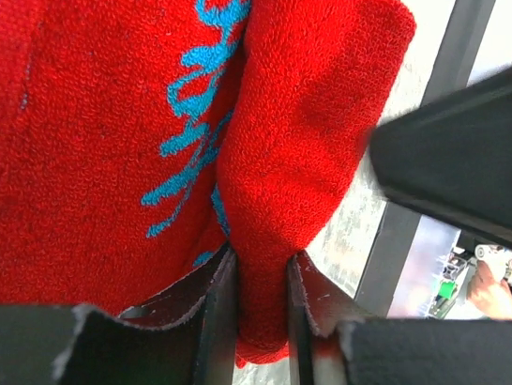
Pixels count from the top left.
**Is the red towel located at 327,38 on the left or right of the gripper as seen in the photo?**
right

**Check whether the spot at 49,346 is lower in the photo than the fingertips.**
yes

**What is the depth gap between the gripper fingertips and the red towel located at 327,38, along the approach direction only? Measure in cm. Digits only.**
2.3

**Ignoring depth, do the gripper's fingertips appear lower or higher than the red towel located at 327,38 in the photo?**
lower

